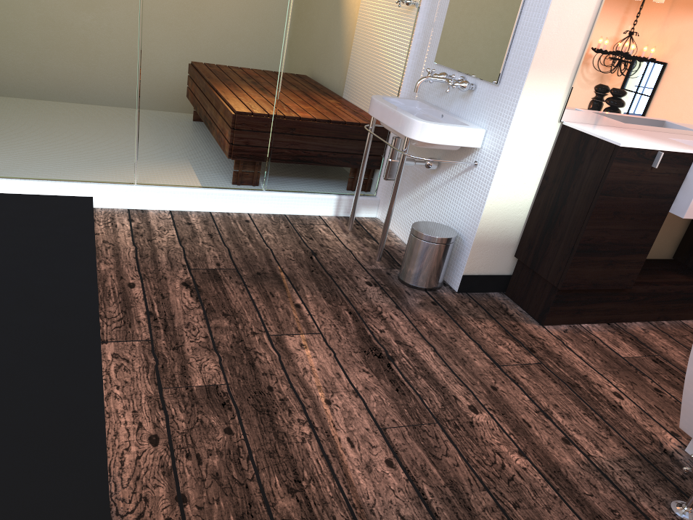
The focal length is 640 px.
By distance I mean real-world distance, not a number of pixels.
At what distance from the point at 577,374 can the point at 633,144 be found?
92cm

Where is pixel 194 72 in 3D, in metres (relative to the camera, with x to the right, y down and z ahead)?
(-0.75, -0.92, 3.22)

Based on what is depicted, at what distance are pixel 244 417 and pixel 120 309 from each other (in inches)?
30.3

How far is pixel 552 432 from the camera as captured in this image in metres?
2.16

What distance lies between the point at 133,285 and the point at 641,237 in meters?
2.15

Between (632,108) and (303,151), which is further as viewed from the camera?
(303,151)

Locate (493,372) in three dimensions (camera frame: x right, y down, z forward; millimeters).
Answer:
(565, 433, 2450)

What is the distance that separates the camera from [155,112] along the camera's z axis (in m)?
3.24

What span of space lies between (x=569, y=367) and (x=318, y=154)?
1813 millimetres

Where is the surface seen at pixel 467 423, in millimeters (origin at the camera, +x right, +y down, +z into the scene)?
(405, 544, 2124)

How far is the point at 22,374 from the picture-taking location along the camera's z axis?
722mm

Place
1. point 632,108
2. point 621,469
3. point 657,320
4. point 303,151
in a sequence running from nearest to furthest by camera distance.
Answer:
1. point 621,469
2. point 632,108
3. point 657,320
4. point 303,151

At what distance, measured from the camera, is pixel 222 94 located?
3312 mm

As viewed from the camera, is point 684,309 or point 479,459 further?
point 684,309

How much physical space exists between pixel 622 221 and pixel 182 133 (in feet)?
7.05

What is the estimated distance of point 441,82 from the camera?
3.05 metres

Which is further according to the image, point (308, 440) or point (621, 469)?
point (621, 469)

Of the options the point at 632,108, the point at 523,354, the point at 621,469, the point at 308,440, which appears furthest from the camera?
the point at 632,108

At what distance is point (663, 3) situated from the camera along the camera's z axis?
2.60 metres

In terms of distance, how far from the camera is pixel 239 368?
2.19 metres

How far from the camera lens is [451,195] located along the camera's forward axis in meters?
3.15

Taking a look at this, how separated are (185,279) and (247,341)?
541 millimetres

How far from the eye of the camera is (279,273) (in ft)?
9.71
